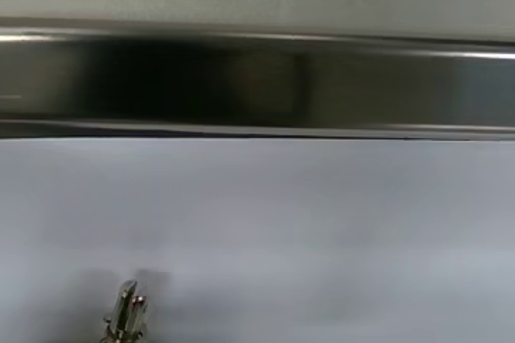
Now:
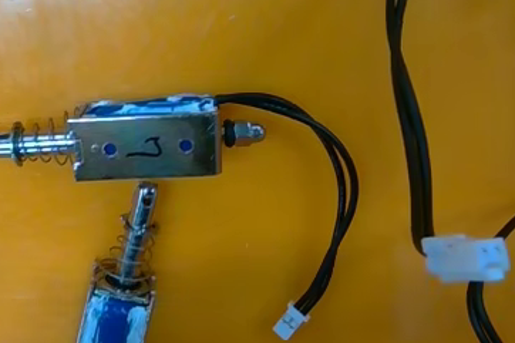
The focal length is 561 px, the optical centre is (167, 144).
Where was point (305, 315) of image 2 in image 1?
out of view
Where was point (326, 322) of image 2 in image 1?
out of view
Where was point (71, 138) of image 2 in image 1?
out of view
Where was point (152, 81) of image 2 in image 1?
out of view
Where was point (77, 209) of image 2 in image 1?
out of view
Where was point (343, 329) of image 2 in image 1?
out of view
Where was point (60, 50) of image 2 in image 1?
out of view
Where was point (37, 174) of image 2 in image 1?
out of view
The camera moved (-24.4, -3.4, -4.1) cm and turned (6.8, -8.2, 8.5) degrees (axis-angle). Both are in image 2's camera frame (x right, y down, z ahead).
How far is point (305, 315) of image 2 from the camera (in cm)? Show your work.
Match in image 1: out of view, so can't triangulate
Depth by eye: about 13.4 cm
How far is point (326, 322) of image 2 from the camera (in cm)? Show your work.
Match in image 1: out of view, so can't triangulate
Depth by eye: about 14.0 cm
